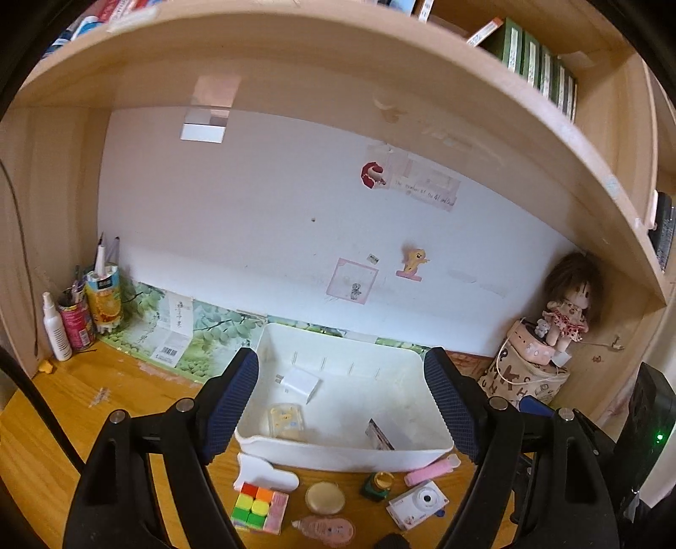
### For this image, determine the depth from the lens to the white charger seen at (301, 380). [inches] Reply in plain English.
Roughly 16.9 inches from the viewpoint.

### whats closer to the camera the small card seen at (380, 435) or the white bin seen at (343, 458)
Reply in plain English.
Looks like the white bin.

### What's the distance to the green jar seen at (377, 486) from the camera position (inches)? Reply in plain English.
Roughly 10.4 inches.

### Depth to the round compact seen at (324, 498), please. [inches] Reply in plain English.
About 9.9 inches from the camera.

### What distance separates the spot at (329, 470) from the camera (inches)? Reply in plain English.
The camera is 12.1 inches from the spot at (329, 470).

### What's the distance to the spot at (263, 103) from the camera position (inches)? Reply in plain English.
Estimated at 11.1 inches.

